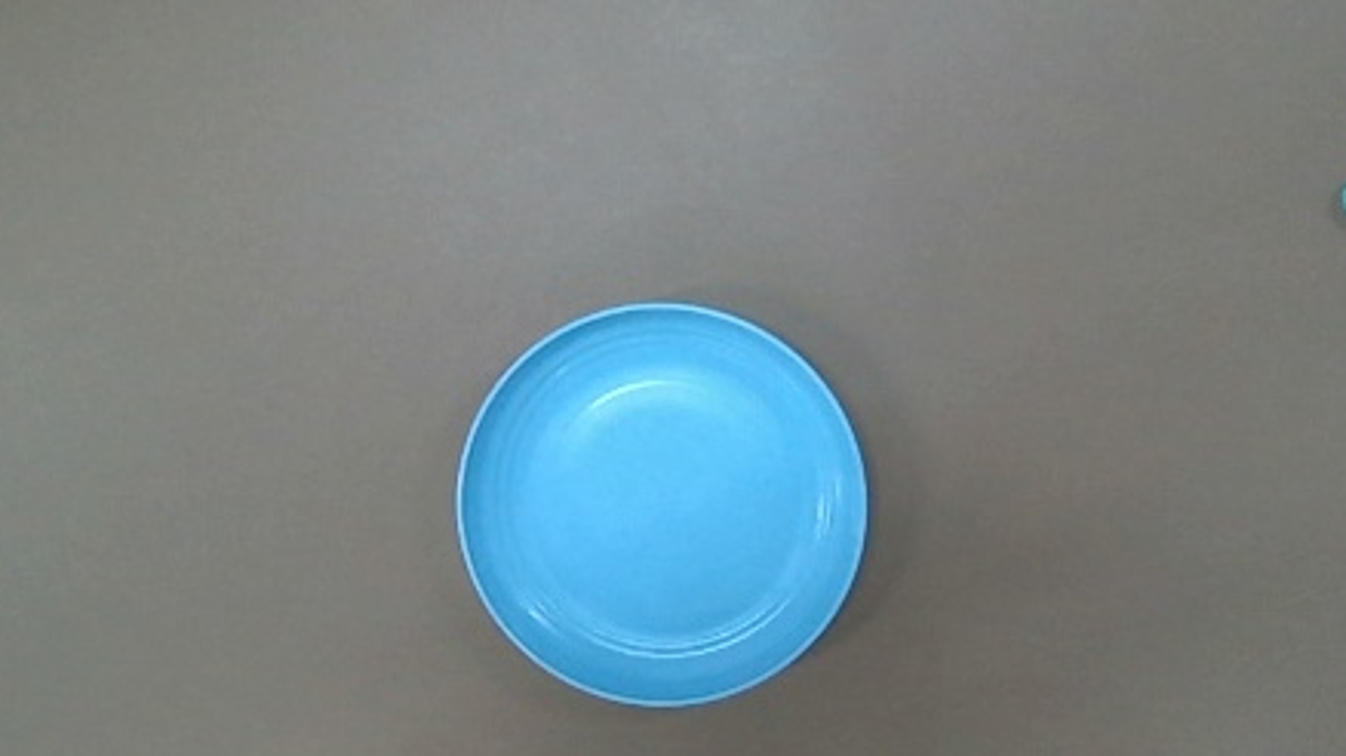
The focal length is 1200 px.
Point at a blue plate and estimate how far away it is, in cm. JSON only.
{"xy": [662, 474], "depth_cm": 58.9}
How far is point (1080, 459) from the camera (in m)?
0.588
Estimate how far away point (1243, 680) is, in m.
0.597
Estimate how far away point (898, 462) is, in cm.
59.1
